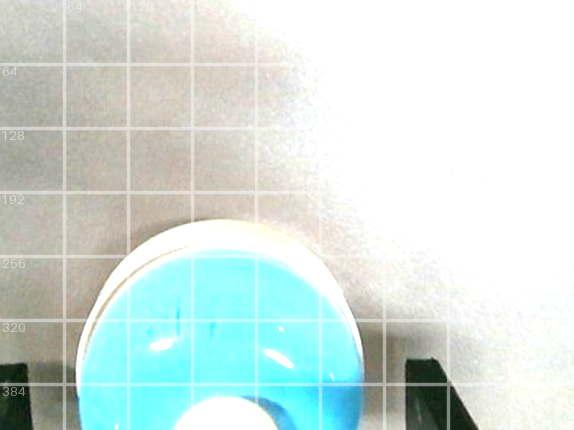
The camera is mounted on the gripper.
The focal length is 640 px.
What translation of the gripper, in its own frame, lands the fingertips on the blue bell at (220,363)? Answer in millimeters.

Right 3 mm, then up 24 mm, then back 45 mm.

